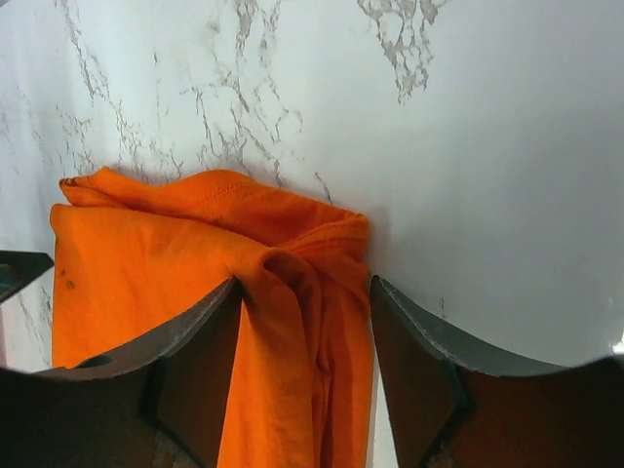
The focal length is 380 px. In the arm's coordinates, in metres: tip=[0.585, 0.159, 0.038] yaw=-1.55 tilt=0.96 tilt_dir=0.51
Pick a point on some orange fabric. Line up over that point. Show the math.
Orange fabric: at (143, 251)
Where the gripper would land: (305, 288)
Offset right in the image ≈ -0.091 m
Offset up in the image ≈ 0.010 m
Image right, in the arm's axes = (cos(yaw), sin(yaw)) = (cos(-1.55), sin(-1.55)) = (0.021, -1.000)
Image up, in the arm's axes = (-sin(yaw), cos(yaw)) = (1.000, 0.021)
Move = offset right × image right + offset up × image up = -0.091 × (0.021, -1.000) + 0.010 × (1.000, 0.021) = (0.008, 0.091) m
New position = tip + move = (0.585, 0.159) + (0.008, 0.091) = (0.593, 0.250) m
Length of the move = √(0.008² + 0.091²) = 0.091 m
Lined up before moving (within 0.02 m)? 0.091 ≥ 0.02, so no
